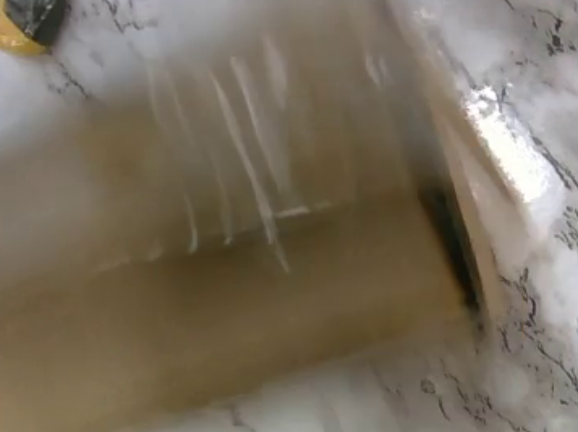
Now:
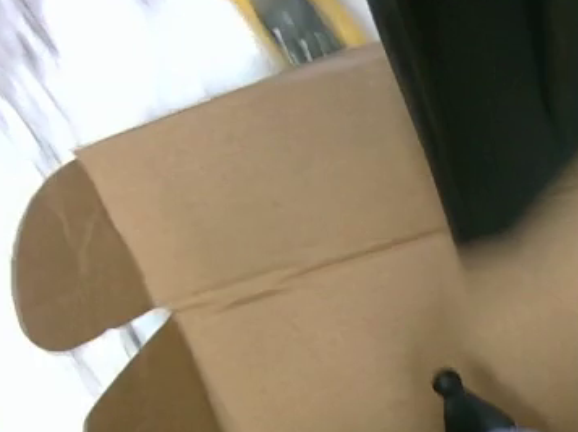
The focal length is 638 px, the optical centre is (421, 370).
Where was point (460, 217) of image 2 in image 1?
moved
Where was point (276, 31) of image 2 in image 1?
out of view
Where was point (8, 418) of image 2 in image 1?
out of view
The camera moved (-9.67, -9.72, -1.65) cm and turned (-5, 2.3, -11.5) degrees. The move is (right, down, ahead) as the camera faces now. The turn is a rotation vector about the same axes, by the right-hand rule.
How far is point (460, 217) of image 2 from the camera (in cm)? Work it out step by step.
In image 1: it moved, so can't triangulate
Depth by eye ~ 12.9 cm
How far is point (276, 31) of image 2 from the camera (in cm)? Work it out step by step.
In image 1: out of view, so can't triangulate
Depth by eye ~ 18.2 cm
